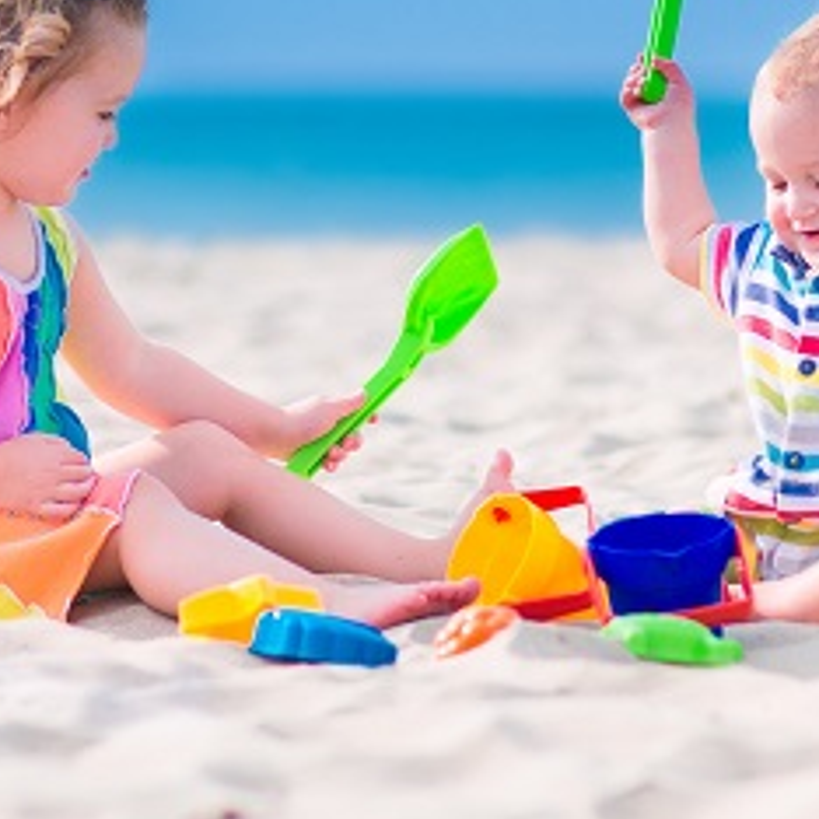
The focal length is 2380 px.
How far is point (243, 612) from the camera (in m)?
3.14
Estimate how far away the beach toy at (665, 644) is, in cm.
295.3
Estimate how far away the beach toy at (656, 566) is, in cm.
325.8
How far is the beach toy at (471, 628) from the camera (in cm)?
303.5
